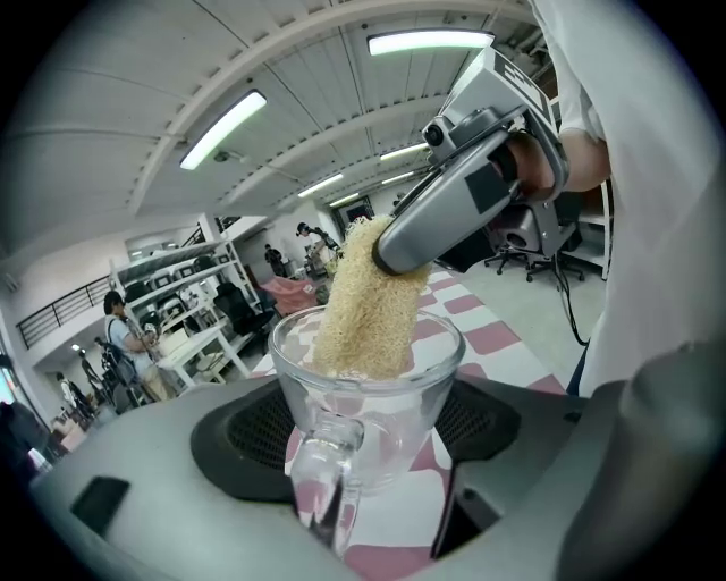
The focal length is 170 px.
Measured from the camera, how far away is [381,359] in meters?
0.087

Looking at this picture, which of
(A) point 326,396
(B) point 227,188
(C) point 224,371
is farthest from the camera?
(B) point 227,188

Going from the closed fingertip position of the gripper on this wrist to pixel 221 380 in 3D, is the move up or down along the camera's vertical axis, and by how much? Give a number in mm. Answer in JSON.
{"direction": "down", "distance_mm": 1094}

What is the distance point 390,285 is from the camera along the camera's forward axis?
87mm

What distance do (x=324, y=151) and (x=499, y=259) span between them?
3.772 metres

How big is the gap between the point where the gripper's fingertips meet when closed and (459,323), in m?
0.270

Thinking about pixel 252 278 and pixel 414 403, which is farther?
pixel 252 278

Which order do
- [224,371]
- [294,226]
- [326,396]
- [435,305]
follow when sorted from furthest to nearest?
[294,226]
[224,371]
[435,305]
[326,396]

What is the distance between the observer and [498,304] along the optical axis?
4.969 ft

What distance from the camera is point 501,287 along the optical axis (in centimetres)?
172.2

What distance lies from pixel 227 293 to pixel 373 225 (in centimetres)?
286.8

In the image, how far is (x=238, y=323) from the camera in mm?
2044

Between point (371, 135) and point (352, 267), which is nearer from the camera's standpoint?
point (352, 267)

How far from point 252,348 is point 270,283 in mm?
1113

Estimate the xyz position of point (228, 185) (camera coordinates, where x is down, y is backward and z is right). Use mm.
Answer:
(-2019, -2476, -2613)

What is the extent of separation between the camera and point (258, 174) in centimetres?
255.1

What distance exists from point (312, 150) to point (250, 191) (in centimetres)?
159.0

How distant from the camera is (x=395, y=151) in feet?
10.767

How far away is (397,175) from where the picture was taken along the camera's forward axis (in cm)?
493.5

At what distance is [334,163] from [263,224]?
9.868ft

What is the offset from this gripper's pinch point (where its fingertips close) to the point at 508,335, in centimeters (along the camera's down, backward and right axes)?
(2.2, -12.3, 23.3)

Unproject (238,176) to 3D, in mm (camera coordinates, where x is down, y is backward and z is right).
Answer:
(-2101, -2391, -2315)

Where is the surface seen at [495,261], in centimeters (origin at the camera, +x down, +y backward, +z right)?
(-46.0, -234.0, 209.1)

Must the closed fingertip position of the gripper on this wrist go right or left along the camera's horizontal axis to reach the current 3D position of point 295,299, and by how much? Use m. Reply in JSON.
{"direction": "left", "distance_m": 1.062}

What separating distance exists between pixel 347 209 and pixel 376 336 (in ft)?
19.216

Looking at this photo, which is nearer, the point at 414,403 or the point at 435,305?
the point at 414,403

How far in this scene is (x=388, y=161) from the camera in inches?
167.93
